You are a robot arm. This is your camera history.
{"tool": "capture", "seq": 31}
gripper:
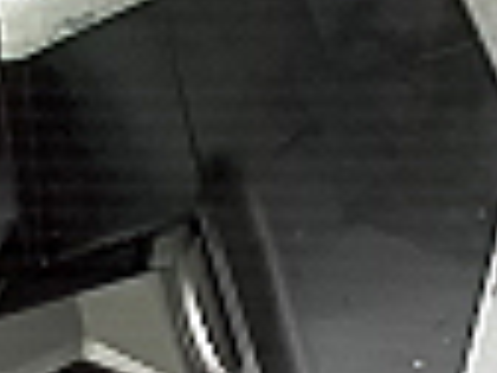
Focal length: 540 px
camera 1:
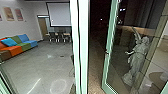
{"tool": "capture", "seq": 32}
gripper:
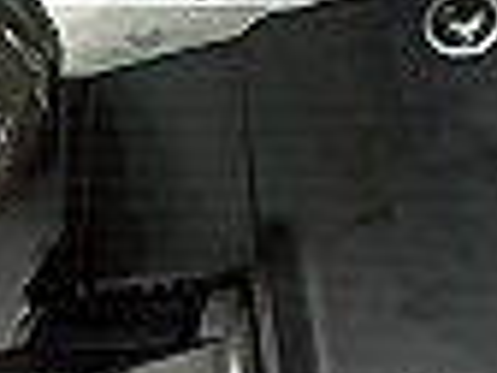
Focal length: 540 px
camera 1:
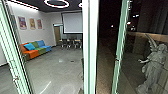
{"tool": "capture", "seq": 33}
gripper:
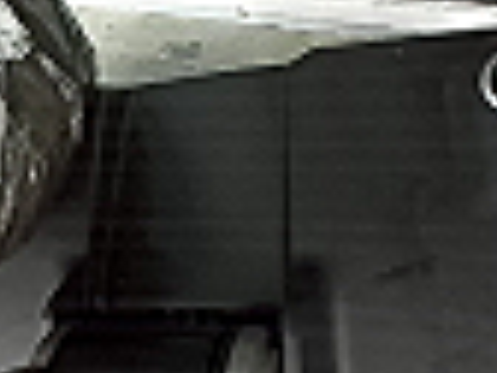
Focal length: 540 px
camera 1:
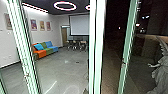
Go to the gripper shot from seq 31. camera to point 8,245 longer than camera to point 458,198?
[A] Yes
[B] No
A
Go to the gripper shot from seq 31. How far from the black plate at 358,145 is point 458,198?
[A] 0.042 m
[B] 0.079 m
B
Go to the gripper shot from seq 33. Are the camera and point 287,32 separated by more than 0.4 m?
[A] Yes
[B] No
A
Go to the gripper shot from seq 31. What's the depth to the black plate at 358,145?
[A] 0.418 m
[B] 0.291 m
A
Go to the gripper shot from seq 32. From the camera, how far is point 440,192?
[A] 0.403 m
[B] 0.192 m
A
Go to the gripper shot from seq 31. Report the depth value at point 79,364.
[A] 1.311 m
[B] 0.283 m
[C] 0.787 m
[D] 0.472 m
B
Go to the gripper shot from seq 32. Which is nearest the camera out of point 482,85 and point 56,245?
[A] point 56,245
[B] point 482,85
B
